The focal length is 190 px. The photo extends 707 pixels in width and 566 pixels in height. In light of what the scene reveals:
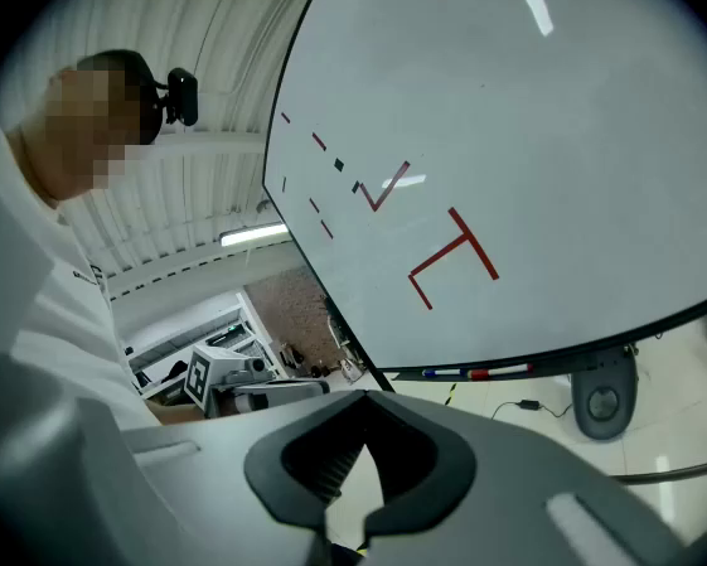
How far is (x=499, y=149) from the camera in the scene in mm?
164

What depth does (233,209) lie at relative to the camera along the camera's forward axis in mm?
2024

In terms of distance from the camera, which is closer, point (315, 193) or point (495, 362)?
point (495, 362)

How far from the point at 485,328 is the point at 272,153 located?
2.606 ft

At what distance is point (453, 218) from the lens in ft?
0.82

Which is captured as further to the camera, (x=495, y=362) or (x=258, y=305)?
(x=258, y=305)

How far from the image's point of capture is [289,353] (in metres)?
4.88

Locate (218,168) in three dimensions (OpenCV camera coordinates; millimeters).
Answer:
(-1294, -1101, 1481)

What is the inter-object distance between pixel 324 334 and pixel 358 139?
3.90 meters

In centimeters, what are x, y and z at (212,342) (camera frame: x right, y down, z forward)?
(-182.9, 73.3, 209.2)

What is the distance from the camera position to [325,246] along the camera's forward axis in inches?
21.72

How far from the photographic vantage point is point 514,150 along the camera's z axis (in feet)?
0.50

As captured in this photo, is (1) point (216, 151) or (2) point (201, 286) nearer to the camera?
(1) point (216, 151)

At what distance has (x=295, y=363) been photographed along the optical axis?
4.77 meters

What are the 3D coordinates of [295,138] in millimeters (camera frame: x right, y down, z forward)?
(-164, -400, 451)

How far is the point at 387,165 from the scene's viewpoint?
11.67 inches

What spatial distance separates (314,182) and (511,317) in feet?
1.71

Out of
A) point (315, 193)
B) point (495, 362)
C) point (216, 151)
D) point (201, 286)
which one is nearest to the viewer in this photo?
point (495, 362)

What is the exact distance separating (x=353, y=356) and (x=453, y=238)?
10.973 ft

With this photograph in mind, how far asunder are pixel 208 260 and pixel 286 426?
305.5 centimetres

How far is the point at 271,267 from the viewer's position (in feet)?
9.94

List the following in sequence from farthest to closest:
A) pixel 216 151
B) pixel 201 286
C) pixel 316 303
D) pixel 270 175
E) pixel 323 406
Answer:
pixel 316 303 > pixel 201 286 > pixel 216 151 > pixel 270 175 > pixel 323 406

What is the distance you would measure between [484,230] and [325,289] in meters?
0.53
